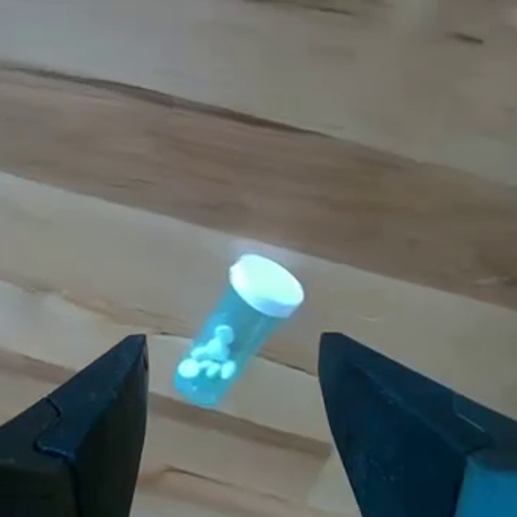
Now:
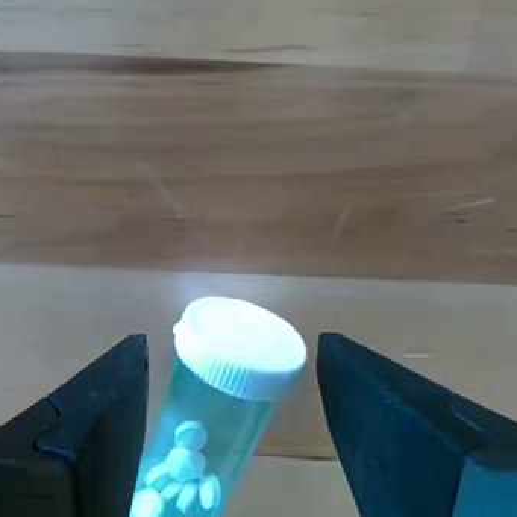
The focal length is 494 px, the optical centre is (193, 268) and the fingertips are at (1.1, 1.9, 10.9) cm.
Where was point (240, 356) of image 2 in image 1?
[265, 291]
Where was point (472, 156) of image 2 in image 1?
[423, 209]
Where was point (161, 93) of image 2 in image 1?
[253, 136]
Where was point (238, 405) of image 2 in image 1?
[257, 317]
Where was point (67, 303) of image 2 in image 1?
[170, 240]
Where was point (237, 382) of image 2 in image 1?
[260, 306]
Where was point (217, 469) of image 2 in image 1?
[235, 357]
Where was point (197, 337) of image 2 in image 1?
[243, 275]
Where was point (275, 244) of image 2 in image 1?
[299, 234]
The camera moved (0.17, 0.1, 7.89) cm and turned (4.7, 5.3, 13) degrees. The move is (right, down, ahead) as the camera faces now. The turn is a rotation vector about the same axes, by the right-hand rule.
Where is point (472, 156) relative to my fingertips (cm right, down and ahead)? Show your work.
Same point in image 1: (423, 209)
Lens distortion: small
With the camera's turn undone = (423, 209) rotated by (-4.7, -5.3, -13) degrees = (354, 208)
Parallax in x = 354 - 472 = -118 px
Pixels from centre = 354 - 193 = 161 px
Depth = (focal length * move right - pixels from centre * move ahead) / parallax = (494 * 0.17 - 161 * 7.89) / (-118) = (83.98 - 1270.29) / (-118) = -1186.31 / (-118) = 10.1 cm
Right of the camera = (x - centre x) * depth / focal length = (472 - 193) * 10.1 / 494 = 5.7 cm
Down from the camera = (y - centre y) * depth / focal length = (156 - 268) * 10.1 / 494 = -2.3 cm
Offset = (right, down, depth) - fingertips = (5.7, -2.3, 10.1) - (1.1, 1.9, 10.9) = (4.6, -4.2, -0.8) cm
Between the fingers? no
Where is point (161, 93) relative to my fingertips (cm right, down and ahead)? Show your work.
Same point in image 1: (253, 136)
Lens distortion: small
With the camera's turn undone = (253, 136) rotated by (-4.7, -5.3, -13) degrees = (181, 174)
Parallax in y = 174 - 93 = 81 px
Pixels from centre = 174 - 268 = -94 px
Depth = (focal length * move down - pixels from centre * move ahead) / parallax = (494 * 0.1 - (-94) * 7.89) / 81 = (49.4 - (-741.66)) / 81 = 791.06 / 81 = 9.8 cm
Right of the camera = (x - centre x) * depth / focal length = (161 - 193) * 9.8 / 494 = -0.6 cm
Down from the camera = (y - centre y) * depth / focal length = (93 - 268) * 9.8 / 494 = -3.5 cm
Offset = (right, down, depth) - fingertips = (-0.6, -3.5, 9.8) - (1.1, 1.9, 10.9) = (-1.7, -5.4, -1.1) cm
Between the fingers? no
